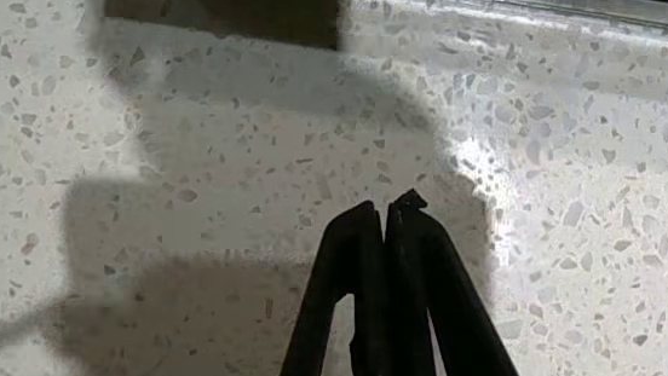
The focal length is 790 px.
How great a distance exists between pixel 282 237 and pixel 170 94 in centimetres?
5.1

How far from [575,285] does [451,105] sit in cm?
6.3

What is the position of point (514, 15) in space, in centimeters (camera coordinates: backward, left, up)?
(-22.0, -4.9, 4.7)

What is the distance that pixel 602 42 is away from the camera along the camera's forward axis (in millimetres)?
220

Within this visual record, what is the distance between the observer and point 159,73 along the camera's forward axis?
0.222m

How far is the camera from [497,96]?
222 millimetres

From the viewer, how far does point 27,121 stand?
22.3cm

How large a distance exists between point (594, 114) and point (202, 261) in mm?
118

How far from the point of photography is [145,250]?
225mm

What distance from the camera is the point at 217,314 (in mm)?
226

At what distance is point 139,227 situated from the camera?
0.225 m

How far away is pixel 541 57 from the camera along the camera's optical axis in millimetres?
221

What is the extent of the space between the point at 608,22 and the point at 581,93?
20 mm

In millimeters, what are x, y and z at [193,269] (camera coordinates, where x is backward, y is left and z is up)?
(-225, 41, -24)

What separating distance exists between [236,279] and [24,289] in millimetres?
63

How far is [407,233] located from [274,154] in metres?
0.104

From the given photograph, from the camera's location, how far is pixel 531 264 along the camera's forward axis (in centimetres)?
22.6

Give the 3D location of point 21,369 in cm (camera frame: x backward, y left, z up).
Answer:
(-22.8, 9.4, -5.4)
